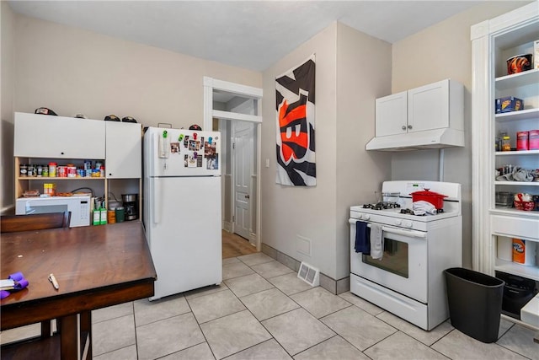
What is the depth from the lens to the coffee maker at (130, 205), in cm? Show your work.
Edge pixels: (129, 193), (131, 220)
Real span across the view ≈ 30.2 cm
Span in pixels = √((131 − 129)² + (220 − 193)²) = 27 px
Focal length ≈ 250 px
Distance = focal length × real span ÷ span in pixels = 250 × 30.2 ÷ 27 = 279.6 cm
